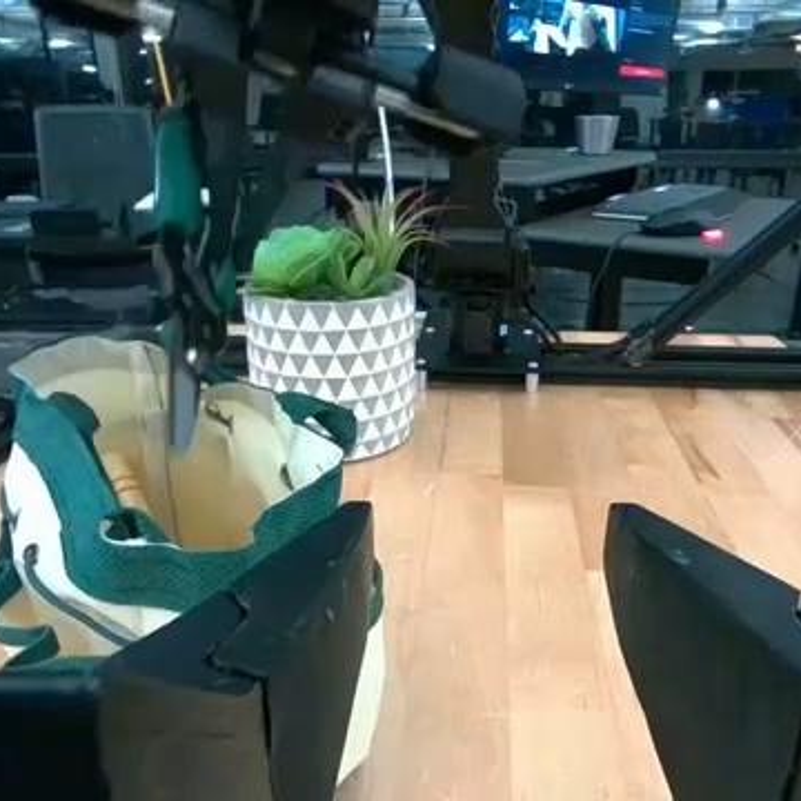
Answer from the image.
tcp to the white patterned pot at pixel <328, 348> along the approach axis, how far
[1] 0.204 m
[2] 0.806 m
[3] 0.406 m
3
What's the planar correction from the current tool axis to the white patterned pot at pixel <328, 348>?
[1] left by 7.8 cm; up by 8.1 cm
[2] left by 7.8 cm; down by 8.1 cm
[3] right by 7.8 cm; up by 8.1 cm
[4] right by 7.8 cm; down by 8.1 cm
2
